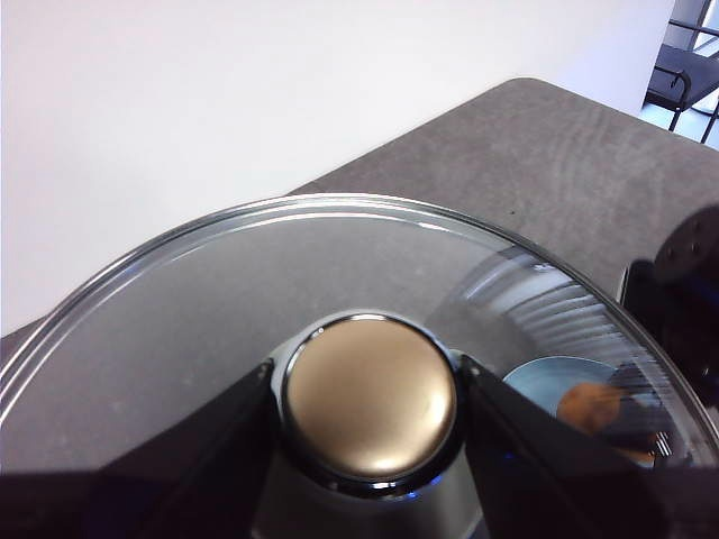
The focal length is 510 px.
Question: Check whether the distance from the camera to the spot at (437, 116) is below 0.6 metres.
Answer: no

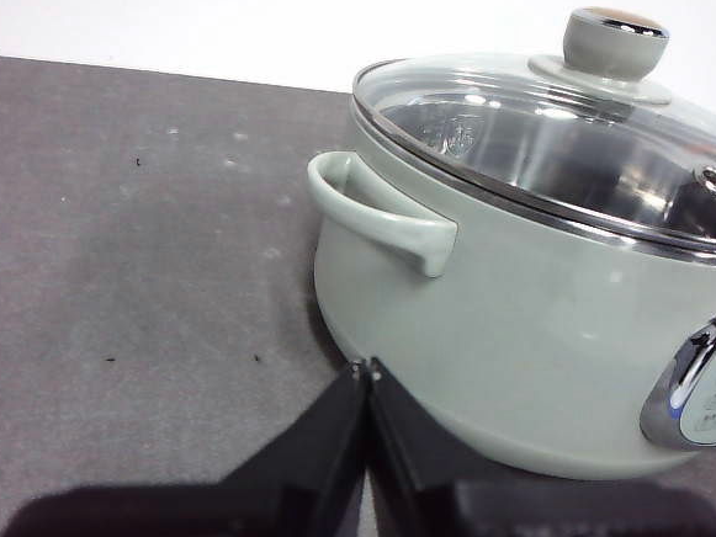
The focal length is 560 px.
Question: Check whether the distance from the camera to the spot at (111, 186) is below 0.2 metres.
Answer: no

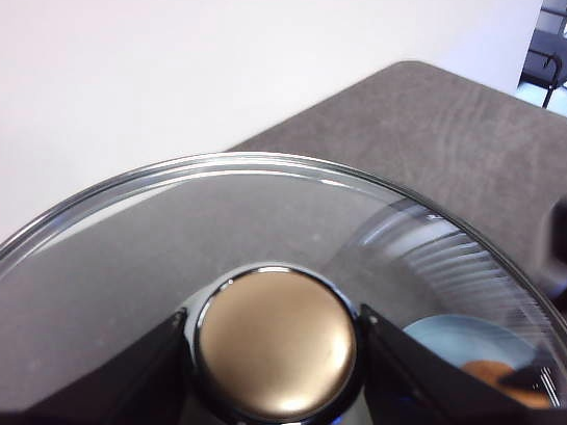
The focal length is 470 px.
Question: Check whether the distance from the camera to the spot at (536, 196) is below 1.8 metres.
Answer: yes

